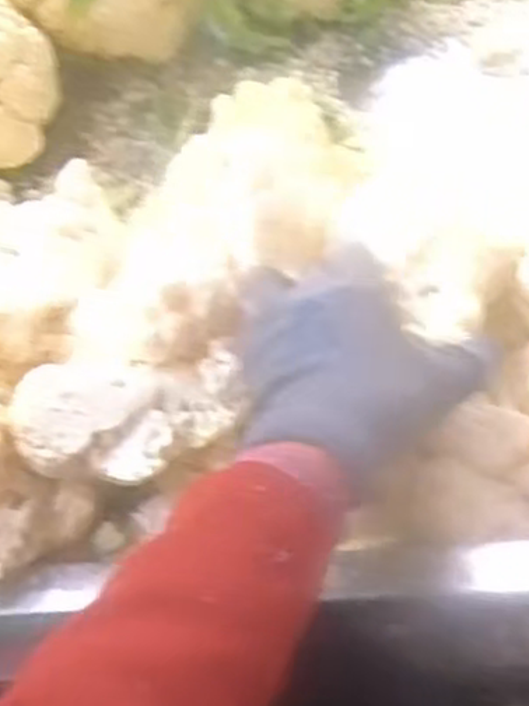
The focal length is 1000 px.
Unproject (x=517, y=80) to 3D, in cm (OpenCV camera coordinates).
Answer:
(20.7, -22.1, 83.6)

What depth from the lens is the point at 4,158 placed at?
2.549 feet

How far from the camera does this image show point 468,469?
0.514 meters

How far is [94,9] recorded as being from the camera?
805 mm

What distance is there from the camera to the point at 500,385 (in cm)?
56.1

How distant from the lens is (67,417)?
19.94 inches

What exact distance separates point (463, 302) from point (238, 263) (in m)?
0.126

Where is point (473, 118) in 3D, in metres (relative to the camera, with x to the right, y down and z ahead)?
(0.164, -0.182, 0.798)

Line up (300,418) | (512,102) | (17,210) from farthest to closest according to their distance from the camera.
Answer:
(512,102)
(17,210)
(300,418)

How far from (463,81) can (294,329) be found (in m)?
0.462

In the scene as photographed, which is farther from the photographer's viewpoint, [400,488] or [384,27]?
[384,27]

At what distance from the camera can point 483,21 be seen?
2.938 feet

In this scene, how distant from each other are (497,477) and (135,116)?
478mm

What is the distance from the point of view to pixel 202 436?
0.533 m

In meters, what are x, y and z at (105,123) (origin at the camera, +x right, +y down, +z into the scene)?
(-0.131, -0.187, 0.845)

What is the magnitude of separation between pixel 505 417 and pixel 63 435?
22.7cm

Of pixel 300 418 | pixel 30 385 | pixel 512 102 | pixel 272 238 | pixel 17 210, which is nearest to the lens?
pixel 300 418

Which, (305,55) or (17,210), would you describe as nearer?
(17,210)

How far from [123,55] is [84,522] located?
1.533 ft

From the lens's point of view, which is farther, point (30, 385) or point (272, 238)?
point (272, 238)

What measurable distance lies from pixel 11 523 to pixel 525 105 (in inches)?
21.09

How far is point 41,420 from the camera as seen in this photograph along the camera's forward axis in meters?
0.498

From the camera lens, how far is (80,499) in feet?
1.734
